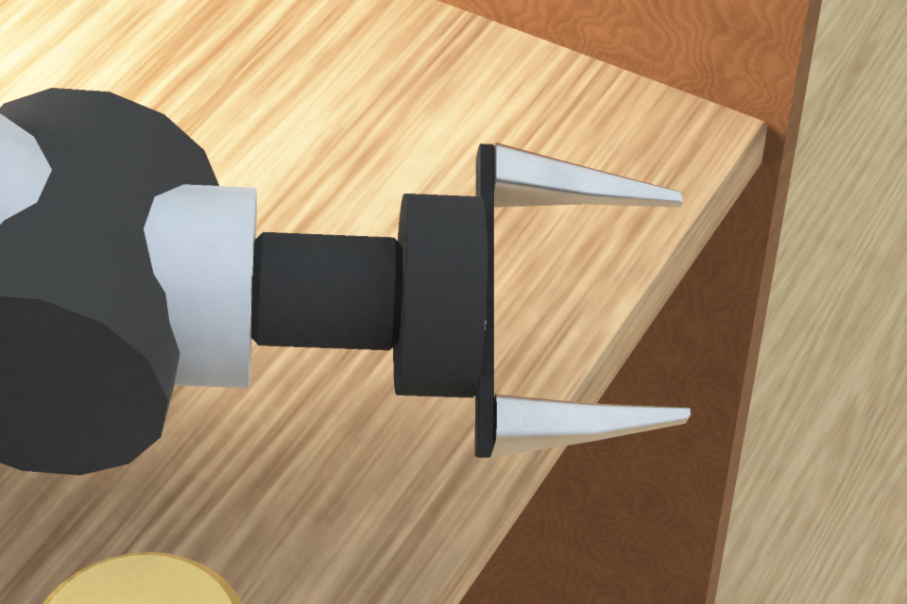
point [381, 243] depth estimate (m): 0.77
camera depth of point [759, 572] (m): 1.63
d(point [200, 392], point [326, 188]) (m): 0.14
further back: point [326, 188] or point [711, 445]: point [711, 445]
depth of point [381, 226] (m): 0.95
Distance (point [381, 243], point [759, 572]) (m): 0.94
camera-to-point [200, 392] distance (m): 0.88
